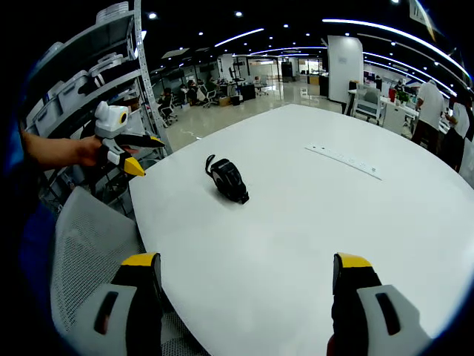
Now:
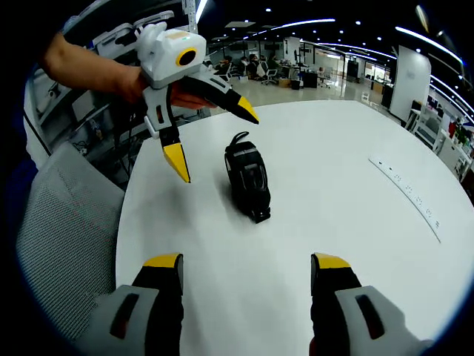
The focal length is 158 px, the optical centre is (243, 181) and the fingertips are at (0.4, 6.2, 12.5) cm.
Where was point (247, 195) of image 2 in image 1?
[233, 189]
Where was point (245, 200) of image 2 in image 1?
[233, 192]
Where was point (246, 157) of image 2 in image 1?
[226, 167]
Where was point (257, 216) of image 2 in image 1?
[242, 200]
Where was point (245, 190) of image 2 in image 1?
[231, 186]
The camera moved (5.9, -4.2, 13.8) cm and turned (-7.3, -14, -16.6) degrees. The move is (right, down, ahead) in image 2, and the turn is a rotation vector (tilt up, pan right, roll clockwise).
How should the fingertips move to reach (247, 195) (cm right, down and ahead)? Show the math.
Same point in image 1: (233, 189)
Lens distortion: small
Corrected for the turn = (233, 189) rotated by (7.3, 14, 16.6) degrees = (272, 171)
Shift in x = 272 − 247 = 25 px
Pixels from centre = 272 − 243 = 29 px
Depth = (focal length × move right − pixels from centre × move ahead) / shift = (158 × 5.9 − 29 × 13.8) / 25 = (932.2 − 400.2) / 25 = 532 / 25 = 21.3 cm
Right of the camera = (x − centre x) × depth / focal length = (247 − 243) × 21.3 / 158 = 0.5 cm
Down from the camera = (y − centre y) × depth / focal length = (195 − 181) × 21.3 / 158 = 1.9 cm
Offset = (right, down, depth) − fingertips = (0.5, 1.9, 21.3) − (0.4, 6.2, 12.5) = (0.1, -4.3, 8.8) cm
Between the fingers? no
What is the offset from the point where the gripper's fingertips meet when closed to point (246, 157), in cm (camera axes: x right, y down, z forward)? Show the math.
Same point in image 1: (226, 167)
Lens distortion: small
Corrected for the turn = (226, 167) rotated by (7.3, 14, 16.6) degrees = (272, 148)
Shift in x = 272 − 246 = 26 px
Pixels from centre = 272 − 243 = 29 px
Depth = (focal length × move right − pixels from centre × move ahead) / shift = (158 × 5.9 − 29 × 13.8) / 26 = (932.2 − 400.2) / 26 = 532 / 26 = 20.5 cm
Right of the camera = (x − centre x) × depth / focal length = (246 − 243) × 20.5 / 158 = 0.4 cm
Down from the camera = (y − centre y) × depth / focal length = (157 − 181) × 20.5 / 158 = -3.1 cm
Offset = (right, down, depth) − fingertips = (0.4, -3.1, 20.5) − (0.4, 6.2, 12.5) = (0.0, -9.3, 8.0) cm
Between the fingers? no
